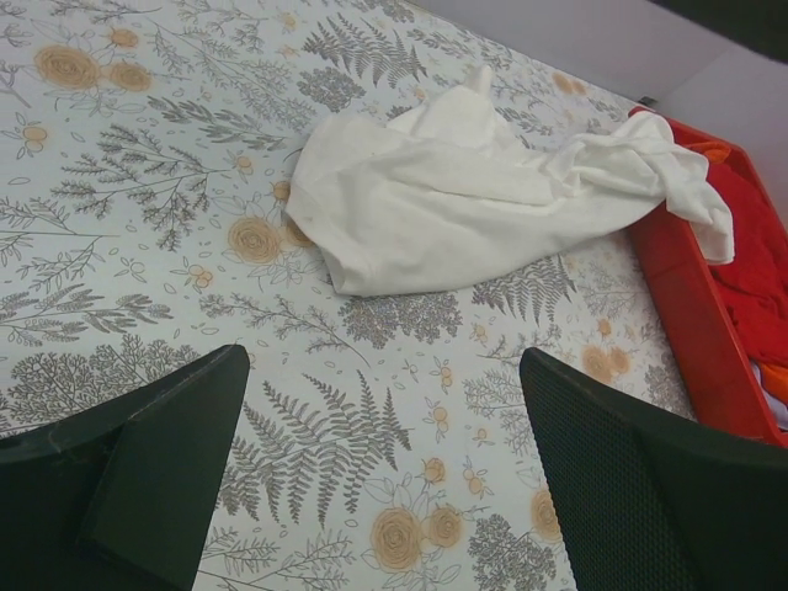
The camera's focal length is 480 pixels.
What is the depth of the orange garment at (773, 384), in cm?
58.5
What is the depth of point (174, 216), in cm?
34.3
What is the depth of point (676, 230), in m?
0.565
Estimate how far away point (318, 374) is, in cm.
34.9
